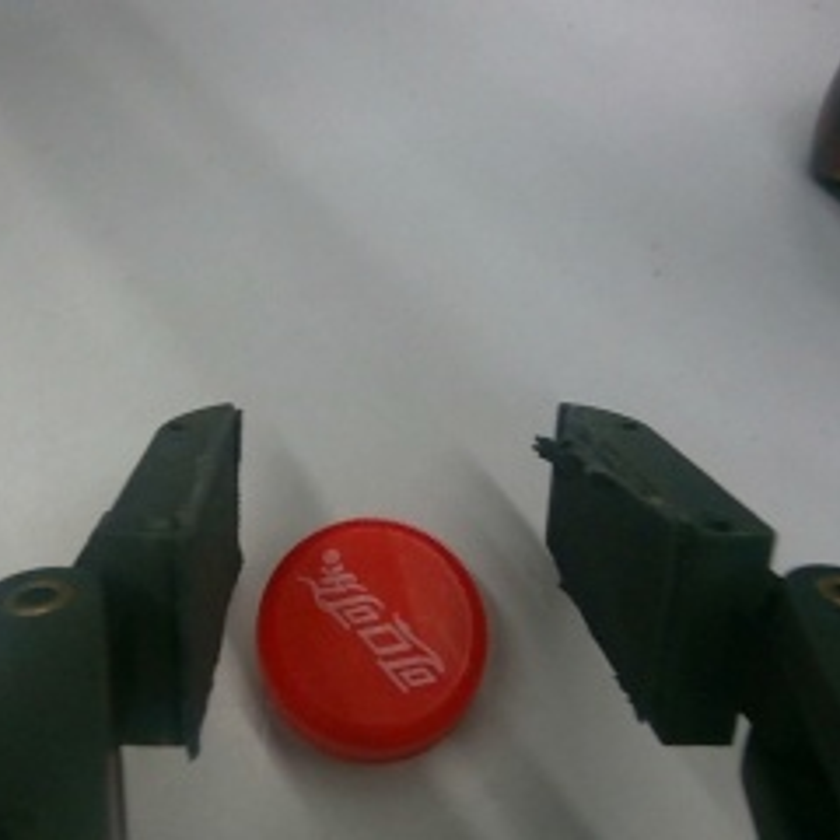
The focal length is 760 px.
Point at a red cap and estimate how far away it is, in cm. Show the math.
Position in the image: (372, 628)
Edges: (266, 588), (473, 691)
Size in the image = sqrt((473 - 266)^2 + (691 - 588)^2) = 231 px
Physical size ≈ 2.8 cm
Depth = focal length * physical size / size in the image = 760 * 2.8 / 231 = 9.2 cm
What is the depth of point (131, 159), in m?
0.15
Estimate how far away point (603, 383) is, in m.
0.12
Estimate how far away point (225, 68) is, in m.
0.16
